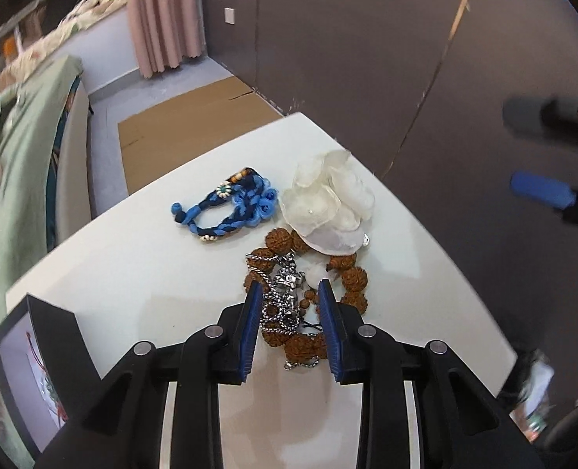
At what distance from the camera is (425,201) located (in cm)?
56.2

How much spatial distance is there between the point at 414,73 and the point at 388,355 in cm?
56.3

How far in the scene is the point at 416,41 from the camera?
328 mm

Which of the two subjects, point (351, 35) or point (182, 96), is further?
point (182, 96)

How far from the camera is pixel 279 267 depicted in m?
0.17

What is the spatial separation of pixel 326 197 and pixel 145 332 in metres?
0.18

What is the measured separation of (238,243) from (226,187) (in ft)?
0.15

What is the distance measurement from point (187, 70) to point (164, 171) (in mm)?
880

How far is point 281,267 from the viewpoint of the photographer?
6.61 inches

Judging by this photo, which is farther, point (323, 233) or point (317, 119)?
point (317, 119)

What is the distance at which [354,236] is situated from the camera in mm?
175

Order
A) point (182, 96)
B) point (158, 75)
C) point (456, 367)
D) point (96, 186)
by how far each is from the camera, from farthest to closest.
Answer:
point (158, 75) → point (182, 96) → point (96, 186) → point (456, 367)

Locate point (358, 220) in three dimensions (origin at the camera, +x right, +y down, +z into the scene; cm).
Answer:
(5.4, -1.0, 18.1)

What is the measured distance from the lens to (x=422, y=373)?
0.210 feet

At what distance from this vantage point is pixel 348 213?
180 millimetres

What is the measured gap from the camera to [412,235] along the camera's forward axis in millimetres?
192

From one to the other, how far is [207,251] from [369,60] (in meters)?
0.59

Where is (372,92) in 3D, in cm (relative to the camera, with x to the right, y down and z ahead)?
(21.8, -36.6, 51.8)

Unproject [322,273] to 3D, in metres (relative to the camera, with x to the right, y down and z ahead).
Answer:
(0.022, 0.026, 0.157)

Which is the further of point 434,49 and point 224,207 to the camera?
point 434,49

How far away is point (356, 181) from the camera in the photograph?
0.565 ft

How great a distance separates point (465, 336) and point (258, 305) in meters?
0.18

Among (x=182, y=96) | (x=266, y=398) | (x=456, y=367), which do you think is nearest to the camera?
(x=456, y=367)
